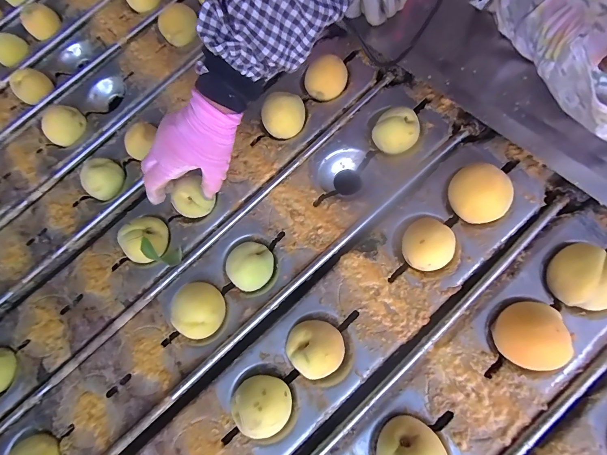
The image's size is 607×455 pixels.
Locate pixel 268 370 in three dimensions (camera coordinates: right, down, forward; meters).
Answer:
(-0.044, 0.180, 0.385)

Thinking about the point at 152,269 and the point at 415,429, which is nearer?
the point at 415,429

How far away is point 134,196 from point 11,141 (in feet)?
0.96

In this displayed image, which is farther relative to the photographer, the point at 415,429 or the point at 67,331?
the point at 67,331

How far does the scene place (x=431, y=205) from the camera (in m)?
0.40

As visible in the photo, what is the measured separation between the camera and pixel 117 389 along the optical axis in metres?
0.40

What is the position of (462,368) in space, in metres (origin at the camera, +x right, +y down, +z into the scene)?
(0.179, 0.159, 0.346)

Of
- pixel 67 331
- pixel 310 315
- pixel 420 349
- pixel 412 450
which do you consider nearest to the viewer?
pixel 412 450

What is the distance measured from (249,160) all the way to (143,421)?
369 millimetres

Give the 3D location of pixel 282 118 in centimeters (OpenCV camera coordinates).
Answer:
(-3.0, -16.1, 45.0)

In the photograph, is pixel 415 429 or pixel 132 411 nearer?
pixel 415 429

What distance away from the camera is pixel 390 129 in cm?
41.0

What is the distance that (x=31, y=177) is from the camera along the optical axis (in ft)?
1.73

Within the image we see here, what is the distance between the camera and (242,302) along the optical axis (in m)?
0.41

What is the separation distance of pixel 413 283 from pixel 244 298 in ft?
0.73

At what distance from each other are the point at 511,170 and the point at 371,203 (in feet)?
0.60

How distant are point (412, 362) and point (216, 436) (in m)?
0.25

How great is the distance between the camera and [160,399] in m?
0.39

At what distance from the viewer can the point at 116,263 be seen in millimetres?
456

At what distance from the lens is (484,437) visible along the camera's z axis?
326 millimetres

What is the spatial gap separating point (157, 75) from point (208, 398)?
52.5 cm

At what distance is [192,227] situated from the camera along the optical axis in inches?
17.80

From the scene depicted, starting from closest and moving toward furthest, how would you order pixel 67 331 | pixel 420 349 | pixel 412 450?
pixel 412 450 → pixel 420 349 → pixel 67 331
